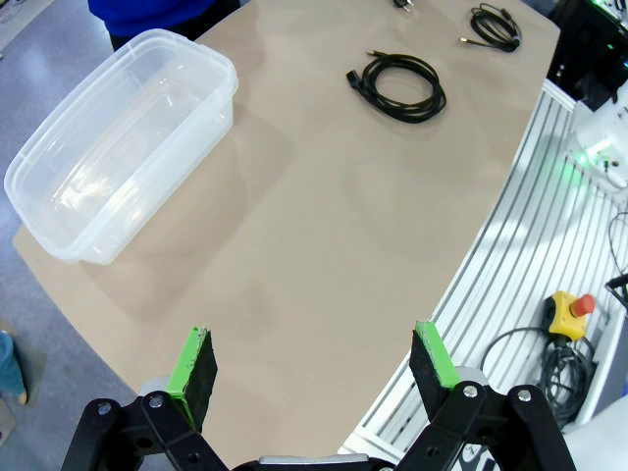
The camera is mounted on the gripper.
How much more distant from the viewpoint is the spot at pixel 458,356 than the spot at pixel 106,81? Roughly 13.7 cm.
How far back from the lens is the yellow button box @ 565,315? Roughly 53.2 cm.
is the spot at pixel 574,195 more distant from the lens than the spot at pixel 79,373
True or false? False.
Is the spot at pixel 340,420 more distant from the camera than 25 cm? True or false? True.
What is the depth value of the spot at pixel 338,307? Roughly 44.2 cm.
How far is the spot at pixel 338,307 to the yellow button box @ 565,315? Roughly 44.7 cm.
